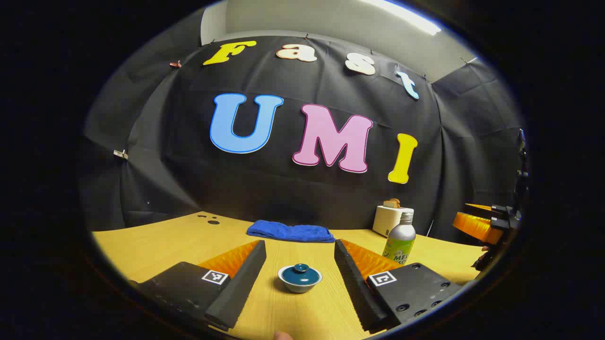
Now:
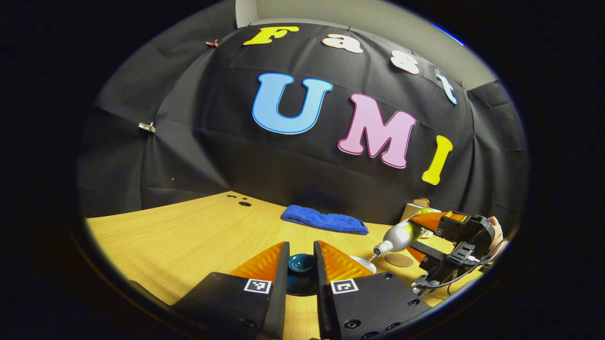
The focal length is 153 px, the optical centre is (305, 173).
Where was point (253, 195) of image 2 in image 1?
[222, 214]
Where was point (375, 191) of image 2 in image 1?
[338, 199]
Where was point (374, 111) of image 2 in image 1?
[326, 119]
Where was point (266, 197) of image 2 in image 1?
[234, 214]
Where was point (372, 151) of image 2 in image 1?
[328, 160]
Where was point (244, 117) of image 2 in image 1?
[204, 140]
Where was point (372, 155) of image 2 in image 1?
[329, 163]
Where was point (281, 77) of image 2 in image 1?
[235, 97]
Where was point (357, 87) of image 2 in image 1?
[309, 97]
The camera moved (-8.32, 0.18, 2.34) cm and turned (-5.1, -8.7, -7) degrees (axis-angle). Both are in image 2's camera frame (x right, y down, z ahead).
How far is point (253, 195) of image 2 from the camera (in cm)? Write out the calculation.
Same point in image 1: (222, 214)
Lens distortion: too large to triangulate
Depth by eye ≈ 72.7 cm
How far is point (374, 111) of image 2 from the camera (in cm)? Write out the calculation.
Same point in image 1: (326, 119)
Lens distortion: too large to triangulate
Depth by eye ≈ 63.1 cm
